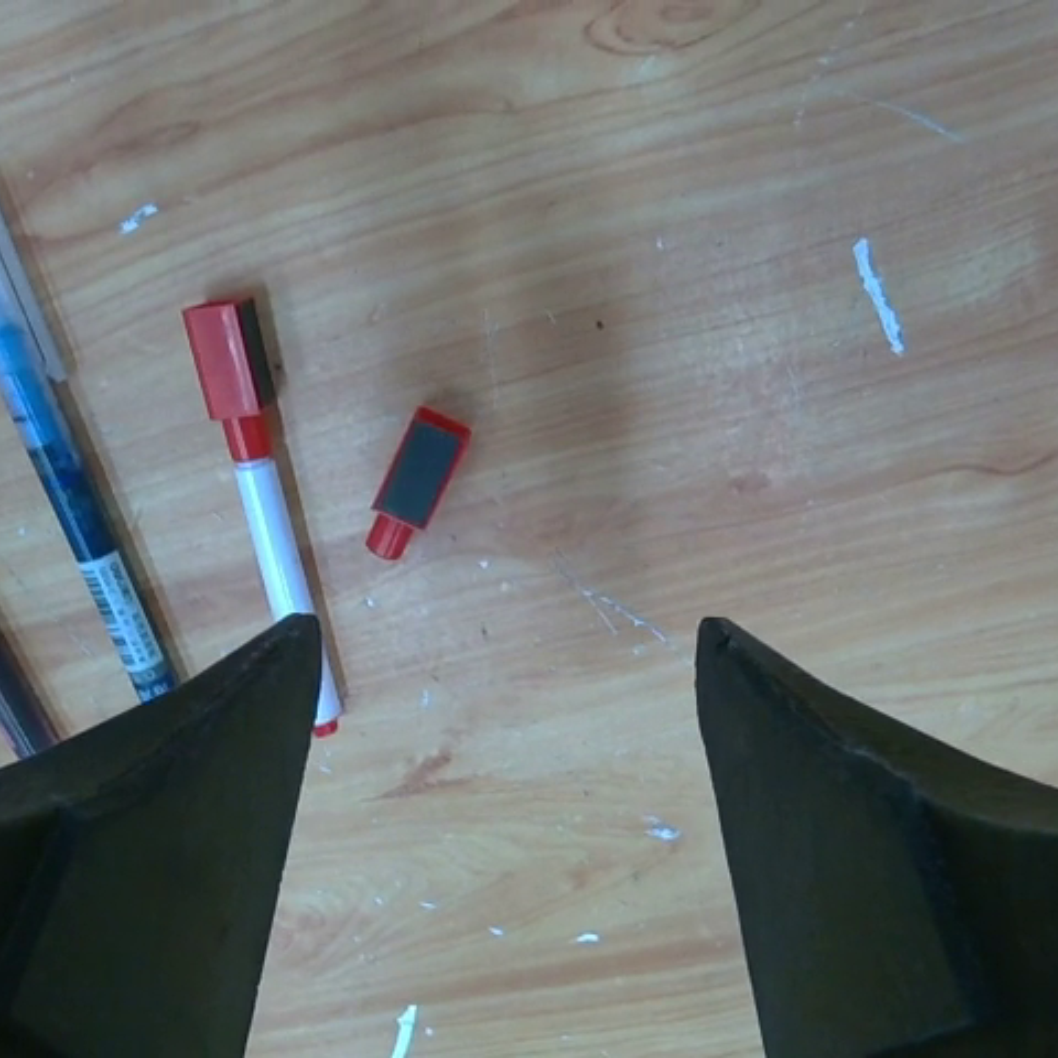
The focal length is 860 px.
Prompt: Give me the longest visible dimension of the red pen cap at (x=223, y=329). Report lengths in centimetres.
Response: 3.3 cm

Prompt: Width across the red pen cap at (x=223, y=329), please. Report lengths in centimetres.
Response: 1.4 cm

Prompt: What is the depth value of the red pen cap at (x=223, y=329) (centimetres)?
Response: 17.3 cm

